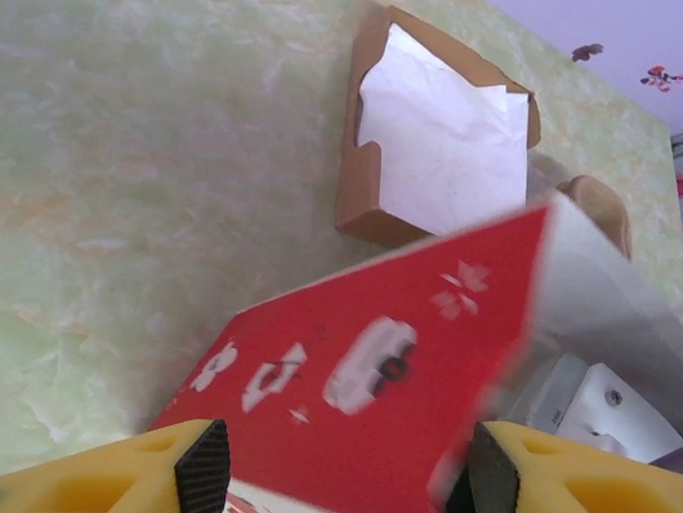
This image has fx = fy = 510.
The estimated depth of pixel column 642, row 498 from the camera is 7 centimeters.
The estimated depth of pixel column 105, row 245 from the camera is 34 centimeters.
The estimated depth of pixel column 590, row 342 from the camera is 20 centimeters.
